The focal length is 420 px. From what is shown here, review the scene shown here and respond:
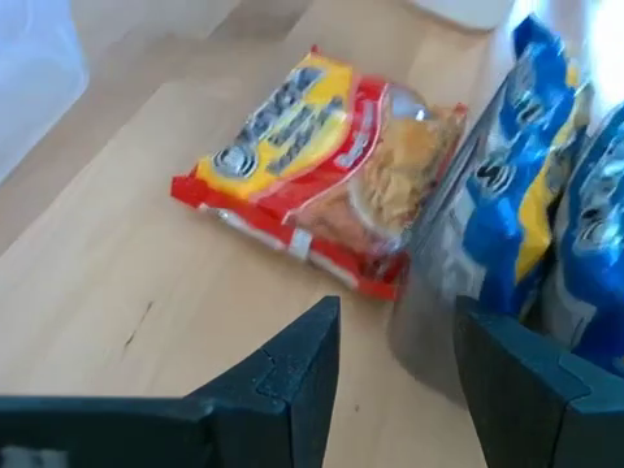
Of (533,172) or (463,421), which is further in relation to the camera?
(463,421)

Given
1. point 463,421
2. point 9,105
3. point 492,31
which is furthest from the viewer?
point 492,31

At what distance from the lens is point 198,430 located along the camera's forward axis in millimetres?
36

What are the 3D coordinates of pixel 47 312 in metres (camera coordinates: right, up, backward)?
(-0.113, -0.034, -0.192)

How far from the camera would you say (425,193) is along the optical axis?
20.3 centimetres

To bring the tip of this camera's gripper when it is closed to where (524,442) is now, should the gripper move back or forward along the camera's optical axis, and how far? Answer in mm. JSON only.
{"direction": "back", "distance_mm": 42}

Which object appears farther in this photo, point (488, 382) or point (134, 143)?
point (134, 143)

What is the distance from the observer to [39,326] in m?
0.189

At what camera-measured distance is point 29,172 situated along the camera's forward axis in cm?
23.2

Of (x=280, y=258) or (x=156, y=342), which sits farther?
(x=280, y=258)

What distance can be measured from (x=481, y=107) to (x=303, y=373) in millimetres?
271

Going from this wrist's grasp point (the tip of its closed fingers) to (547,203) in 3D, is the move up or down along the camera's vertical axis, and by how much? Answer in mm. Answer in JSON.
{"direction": "up", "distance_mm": 29}

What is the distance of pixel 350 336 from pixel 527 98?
0.122 meters

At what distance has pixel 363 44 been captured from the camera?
0.310 m

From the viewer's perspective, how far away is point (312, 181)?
204mm

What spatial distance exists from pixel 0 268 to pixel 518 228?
0.709ft

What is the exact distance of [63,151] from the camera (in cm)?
24.0

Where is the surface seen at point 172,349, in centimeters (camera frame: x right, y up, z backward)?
(-5.9, -4.9, -18.6)

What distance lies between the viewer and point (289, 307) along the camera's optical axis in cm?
19.8

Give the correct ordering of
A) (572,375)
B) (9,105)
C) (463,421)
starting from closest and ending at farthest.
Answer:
(572,375)
(463,421)
(9,105)

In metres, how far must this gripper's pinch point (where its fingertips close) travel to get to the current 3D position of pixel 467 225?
0.030

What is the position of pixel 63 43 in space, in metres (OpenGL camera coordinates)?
(-0.138, 0.106, -0.250)

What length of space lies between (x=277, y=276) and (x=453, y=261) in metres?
0.109

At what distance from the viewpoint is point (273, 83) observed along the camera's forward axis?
280 millimetres

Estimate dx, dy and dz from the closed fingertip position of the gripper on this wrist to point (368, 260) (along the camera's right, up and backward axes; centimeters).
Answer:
(0.3, 0.9, -7.6)

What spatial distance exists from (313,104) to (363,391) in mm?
152

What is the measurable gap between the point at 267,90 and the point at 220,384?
0.242m
